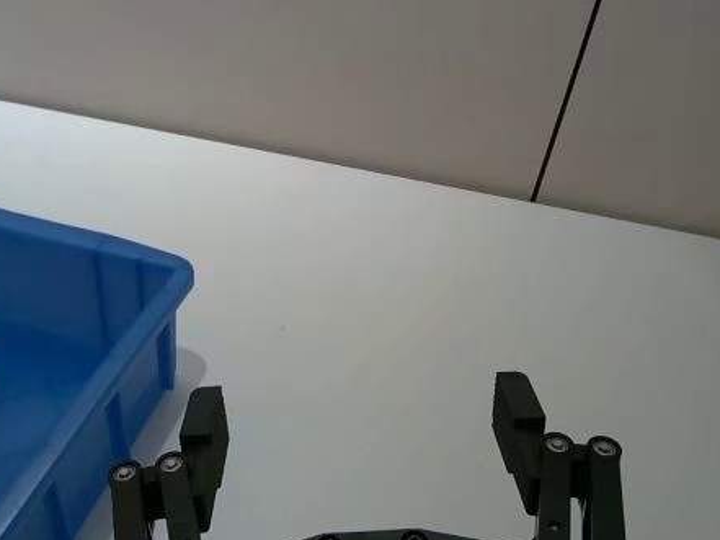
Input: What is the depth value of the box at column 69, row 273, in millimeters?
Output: Approx. 327 millimeters.
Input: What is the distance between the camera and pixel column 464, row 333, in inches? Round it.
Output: Approx. 16 inches.
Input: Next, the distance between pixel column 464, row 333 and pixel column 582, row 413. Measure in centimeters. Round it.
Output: Approx. 8 centimeters.
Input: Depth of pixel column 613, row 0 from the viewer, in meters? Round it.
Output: Approx. 0.46 meters.
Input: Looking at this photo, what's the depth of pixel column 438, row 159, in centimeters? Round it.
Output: Approx. 55 centimeters.
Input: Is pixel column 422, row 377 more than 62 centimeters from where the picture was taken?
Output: Nope.
